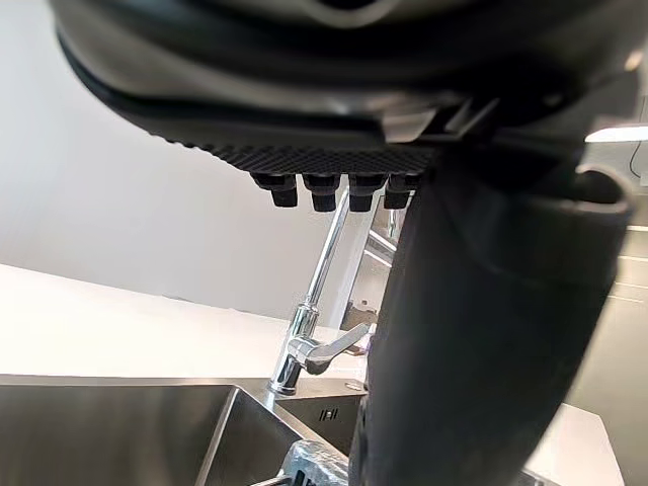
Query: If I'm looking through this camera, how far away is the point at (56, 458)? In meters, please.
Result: Close to 0.264 meters.
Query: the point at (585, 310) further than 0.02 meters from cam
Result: yes
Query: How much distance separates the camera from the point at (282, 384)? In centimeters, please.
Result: Looks like 43.8 centimeters.
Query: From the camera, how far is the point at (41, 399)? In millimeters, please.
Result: The point at (41, 399) sits about 260 millimeters away.
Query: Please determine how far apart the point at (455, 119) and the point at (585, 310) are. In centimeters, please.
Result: Around 3.7 centimeters.
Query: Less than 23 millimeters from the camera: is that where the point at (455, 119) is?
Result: no
